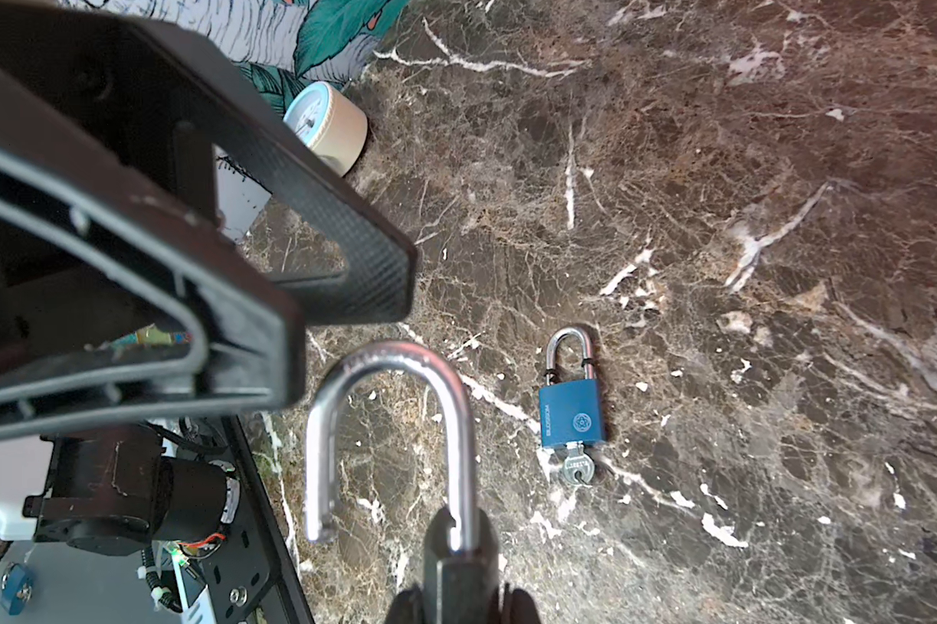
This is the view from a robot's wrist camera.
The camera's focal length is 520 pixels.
Question: In pixel coordinates, is x of the silver shackle seen at (x=381, y=356) minus x of the blue padlock seen at (x=571, y=410) positive or negative?
Answer: negative

Question: If you number the objects in this photo along a horizontal line so that the silver shackle seen at (x=381, y=356) gets a smaller number than the blue padlock seen at (x=571, y=410), do you start counting from the right or left?
Answer: left

Question: Suppose the silver shackle seen at (x=381, y=356) were placed in the blue padlock seen at (x=571, y=410)'s spot. Would it appear smaller in the camera image than it does now?
Answer: yes

